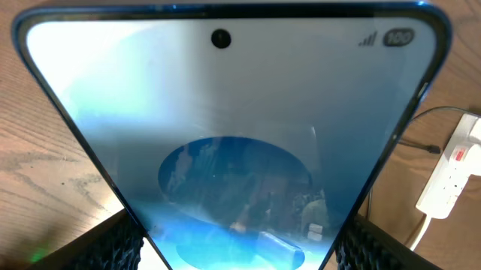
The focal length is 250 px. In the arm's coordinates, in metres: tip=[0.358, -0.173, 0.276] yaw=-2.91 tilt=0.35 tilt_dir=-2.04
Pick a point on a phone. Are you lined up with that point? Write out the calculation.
Phone: at (236, 105)
Where the gripper would land: (239, 221)
Error right in the image ~ -0.007 m
Error up in the image ~ 0.047 m
Image right, in the arm's axes = (cos(yaw), sin(yaw)) = (cos(-2.91), sin(-2.91)) = (-0.973, -0.230)
Image up, in the arm's axes = (-sin(yaw), cos(yaw)) = (0.230, -0.973)
Move = error right * image right + error up * image up = -0.007 * (-0.973, -0.230) + 0.047 * (0.230, -0.973) = (0.018, -0.044) m
Goal = tip + move = (0.358, -0.173) + (0.018, -0.044) = (0.376, -0.217) m
Length of the move = sqrt(0.018**2 + (-0.044)**2) = 0.048 m
Lined up (within 0.02 m)? 0.048 >= 0.02, so no
